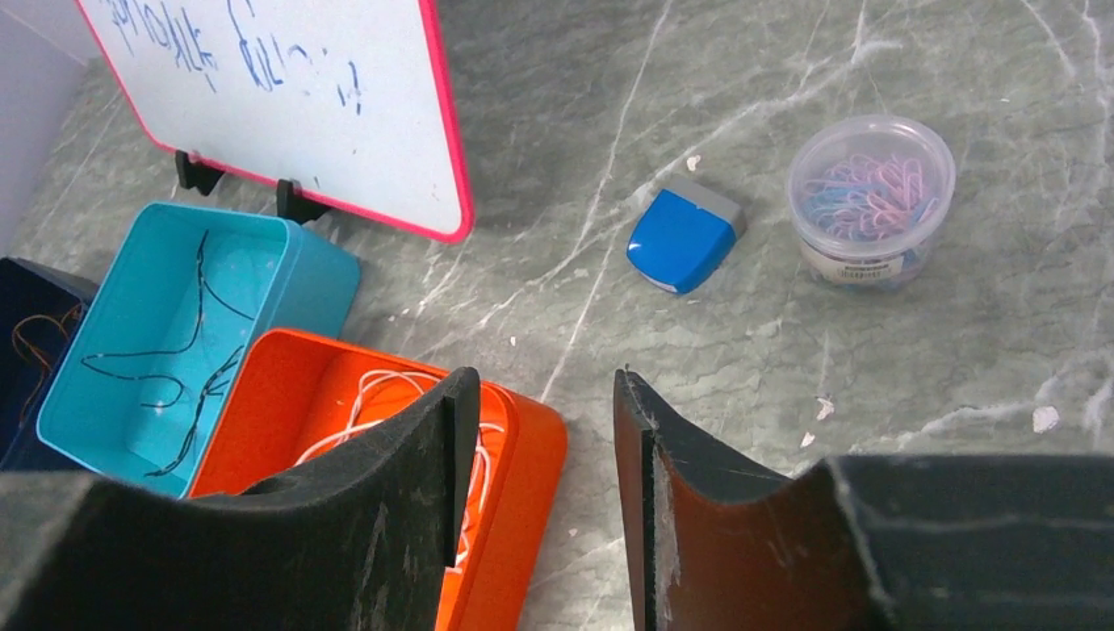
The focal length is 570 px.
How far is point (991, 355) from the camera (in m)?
0.231
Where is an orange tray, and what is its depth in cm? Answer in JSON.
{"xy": [304, 368], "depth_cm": 35.3}
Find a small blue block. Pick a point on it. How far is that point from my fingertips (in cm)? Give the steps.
Where the fingertips would meet: pixel (545, 384), depth ~ 14.9 cm
Small blue block: pixel (690, 226), depth ~ 28.0 cm
Forward = object depth - fingertip depth = 28.0 - 14.9 = 13.1 cm
Right of the fingertips ~ 6.6 cm
Down from the fingertips ~ -6.1 cm
Distance = sqrt(forward**2 + right**2 + down**2) = sqrt(13.1**2 + 6.6**2 + (-6.1)**2) = 15.9 cm
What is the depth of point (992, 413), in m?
0.225
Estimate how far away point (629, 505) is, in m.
0.111
